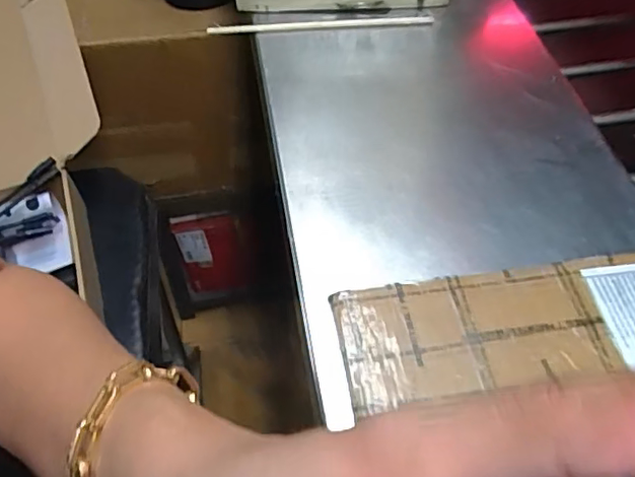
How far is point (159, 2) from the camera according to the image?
68.0 cm

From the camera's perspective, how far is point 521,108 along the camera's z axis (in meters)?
0.462

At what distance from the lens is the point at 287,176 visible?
1.325ft

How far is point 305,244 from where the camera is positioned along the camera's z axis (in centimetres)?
38.0

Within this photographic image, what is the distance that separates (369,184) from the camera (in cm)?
40.7

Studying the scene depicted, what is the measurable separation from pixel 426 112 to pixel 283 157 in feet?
0.418

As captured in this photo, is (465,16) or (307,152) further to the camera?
(465,16)

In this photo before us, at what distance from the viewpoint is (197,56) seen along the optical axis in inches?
26.00

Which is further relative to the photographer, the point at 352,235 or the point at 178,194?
the point at 178,194

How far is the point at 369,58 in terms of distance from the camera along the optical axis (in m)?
0.529

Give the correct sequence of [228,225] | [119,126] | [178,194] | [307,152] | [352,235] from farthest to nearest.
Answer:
[228,225], [178,194], [119,126], [307,152], [352,235]

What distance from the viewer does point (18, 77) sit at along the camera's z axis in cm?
56.2

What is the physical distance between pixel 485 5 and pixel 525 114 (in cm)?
16.3

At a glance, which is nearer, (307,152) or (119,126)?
(307,152)

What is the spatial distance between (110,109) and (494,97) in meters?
0.465

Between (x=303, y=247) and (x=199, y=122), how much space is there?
0.425 metres

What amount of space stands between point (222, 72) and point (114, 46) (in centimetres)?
13.0

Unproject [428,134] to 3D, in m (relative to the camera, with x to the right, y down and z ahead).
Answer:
(0.083, -0.079, 0.443)

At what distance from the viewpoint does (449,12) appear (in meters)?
0.534

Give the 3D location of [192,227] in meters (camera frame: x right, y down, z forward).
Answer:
(-0.218, -0.019, 0.997)

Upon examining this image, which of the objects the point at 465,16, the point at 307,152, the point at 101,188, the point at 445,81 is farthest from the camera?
the point at 101,188

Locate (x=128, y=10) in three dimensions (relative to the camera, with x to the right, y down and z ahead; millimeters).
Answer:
(-224, -269, 654)

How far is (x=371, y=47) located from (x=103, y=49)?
0.311 meters
